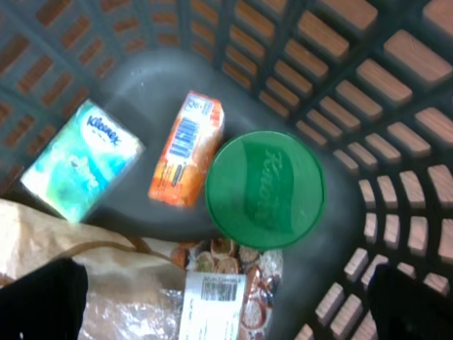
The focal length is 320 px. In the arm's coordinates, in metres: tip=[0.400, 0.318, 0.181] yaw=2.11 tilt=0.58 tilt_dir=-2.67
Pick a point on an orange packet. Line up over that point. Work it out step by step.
Orange packet: at (194, 139)
Spot straight below the gripper: (213, 232)
Gap right in the image ≈ -0.014 m
Gap up in the image ≈ 0.063 m
Image right, in the arm's axes = (cos(yaw), sin(yaw)) = (cos(2.11), sin(2.11)) = (-0.513, 0.858)
Image up, in the arm's axes = (-sin(yaw), cos(yaw)) = (-0.858, -0.513)
Move = gap right × image right + gap up × image up = -0.014 × (-0.513, 0.858) + 0.063 × (-0.858, -0.513) = (-0.047, -0.044) m
Target = tip + move = (0.400, 0.318) + (-0.047, -0.044) = (0.353, 0.274) m
Distance to move = √((-0.047)² + (-0.044)²) = 0.064 m
Lined up to begin with (within 0.02 m)? 0.064 ≥ 0.02, so no
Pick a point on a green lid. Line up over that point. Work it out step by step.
Green lid: at (266, 189)
Spot straight below the gripper: (213, 232)
Gap right in the image ≈ 0.025 m
Gap up in the image ≈ 0.030 m
Image right, in the arm's axes = (cos(yaw), sin(yaw)) = (cos(2.11), sin(2.11)) = (-0.513, 0.858)
Image up, in the arm's axes = (-sin(yaw), cos(yaw)) = (-0.858, -0.513)
Move = gap right × image right + gap up × image up = 0.025 × (-0.513, 0.858) + 0.030 × (-0.858, -0.513) = (-0.039, 0.006) m
Target = tip + move = (0.400, 0.318) + (-0.039, 0.006) = (0.361, 0.324) m
Distance to move = √((-0.039)² + 0.006²) = 0.039 m
Lined up to begin with (within 0.02 m)? 0.039 ≥ 0.02, so no
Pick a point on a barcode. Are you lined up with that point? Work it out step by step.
Barcode: at (218, 289)
Spot straight below the gripper: (213, 232)
Gap right in the image ≈ 0.002 m
Gap up in the image ≈ -0.034 m
Image right, in the arm's axes = (cos(yaw), sin(yaw)) = (cos(2.11), sin(2.11)) = (-0.513, 0.858)
Image up, in the arm's axes = (-sin(yaw), cos(yaw)) = (-0.858, -0.513)
Move = gap right × image right + gap up × image up = 0.002 × (-0.513, 0.858) + (-0.034) × (-0.858, -0.513) = (0.028, 0.019) m
Target = tip + move = (0.400, 0.318) + (0.028, 0.019) = (0.428, 0.337) m
Distance to move = √(0.028² + 0.019²) = 0.034 m
Lined up (within 0.02 m)? 0.034 ≥ 0.02, so no
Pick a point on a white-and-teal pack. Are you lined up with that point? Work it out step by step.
White-and-teal pack: at (90, 154)
Spot straight below the gripper: (213, 232)
Gap right in the image ≈ -0.088 m
Gap up in the image ≈ 0.055 m
Image right, in the arm's axes = (cos(yaw), sin(yaw)) = (cos(2.11), sin(2.11)) = (-0.513, 0.858)
Image up, in the arm's axes = (-sin(yaw), cos(yaw)) = (-0.858, -0.513)
Move = gap right × image right + gap up × image up = -0.088 × (-0.513, 0.858) + 0.055 × (-0.858, -0.513) = (-0.002, -0.104) m
Target = tip + move = (0.400, 0.318) + (-0.002, -0.104) = (0.398, 0.214) m
Distance to move = √((-0.002)² + (-0.104)²) = 0.104 m
Lined up (within 0.02 m)? 0.104 ≥ 0.02, so no
